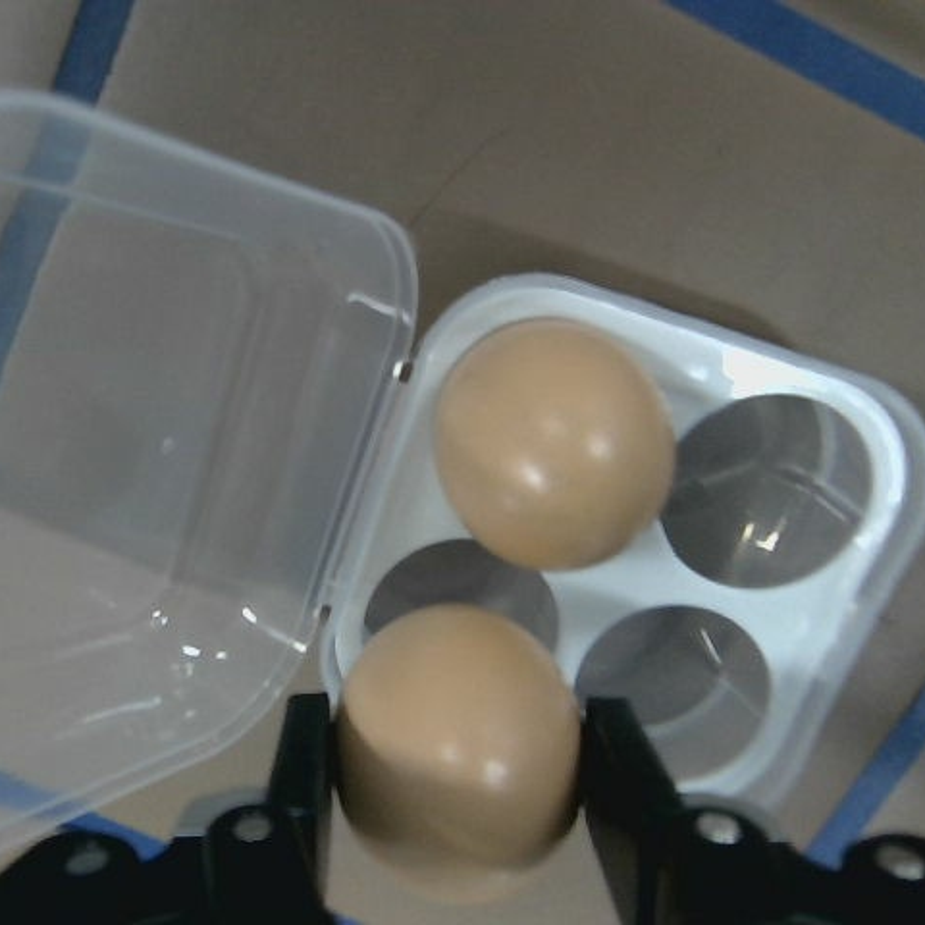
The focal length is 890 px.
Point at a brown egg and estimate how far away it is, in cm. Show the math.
Pixel: (455, 756)
Endpoints: (457, 606), (457, 877)
Apparent size = 877 − 606 = 271 px
Actual size ≈ 4.3 cm
Distance from the camera = focal length × actual size ÷ apparent size = 890 × 4.3 ÷ 271 = 14.1 cm
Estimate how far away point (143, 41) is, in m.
0.184
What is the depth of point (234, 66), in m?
0.185
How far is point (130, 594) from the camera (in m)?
0.215
